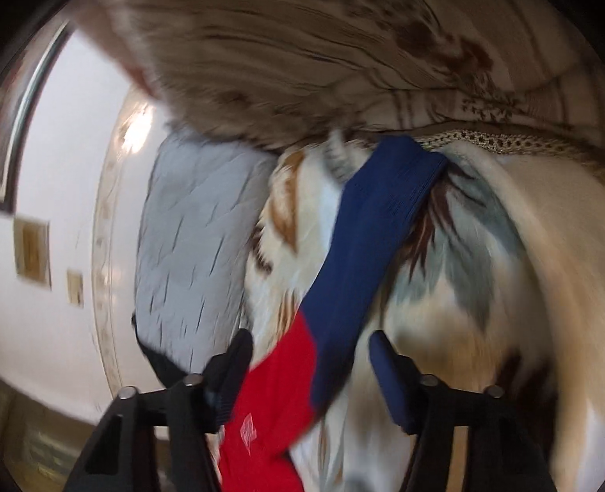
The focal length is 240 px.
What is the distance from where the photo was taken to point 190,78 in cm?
26.6

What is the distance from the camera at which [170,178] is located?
0.515m

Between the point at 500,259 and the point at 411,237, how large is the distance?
67 mm

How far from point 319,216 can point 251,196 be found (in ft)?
0.804

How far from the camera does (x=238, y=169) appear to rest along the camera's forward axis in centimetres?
46.8

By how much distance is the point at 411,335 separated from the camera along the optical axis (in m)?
0.132

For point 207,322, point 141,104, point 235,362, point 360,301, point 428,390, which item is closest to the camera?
point 428,390

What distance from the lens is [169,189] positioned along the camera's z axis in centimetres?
51.5

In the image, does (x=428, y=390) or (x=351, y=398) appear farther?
(x=351, y=398)

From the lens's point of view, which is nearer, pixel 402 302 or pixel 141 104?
pixel 402 302

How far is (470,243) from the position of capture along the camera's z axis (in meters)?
0.113

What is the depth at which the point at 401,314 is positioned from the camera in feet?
0.474

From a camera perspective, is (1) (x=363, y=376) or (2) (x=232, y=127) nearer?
(1) (x=363, y=376)

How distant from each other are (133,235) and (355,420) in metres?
0.961

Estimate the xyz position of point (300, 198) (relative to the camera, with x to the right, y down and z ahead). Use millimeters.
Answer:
(-3, -62, 314)

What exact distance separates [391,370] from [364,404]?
92mm

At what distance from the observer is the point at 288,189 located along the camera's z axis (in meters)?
0.340

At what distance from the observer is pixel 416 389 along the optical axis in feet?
0.209

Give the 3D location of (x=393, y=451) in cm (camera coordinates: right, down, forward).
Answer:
(5.7, 12.7, 10.1)

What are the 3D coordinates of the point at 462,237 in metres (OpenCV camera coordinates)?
(0.093, -0.007, 0.119)

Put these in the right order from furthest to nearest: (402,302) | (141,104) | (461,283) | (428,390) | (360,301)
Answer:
1. (141,104)
2. (360,301)
3. (402,302)
4. (461,283)
5. (428,390)

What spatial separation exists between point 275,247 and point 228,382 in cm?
29.4

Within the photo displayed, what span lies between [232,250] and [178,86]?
338mm
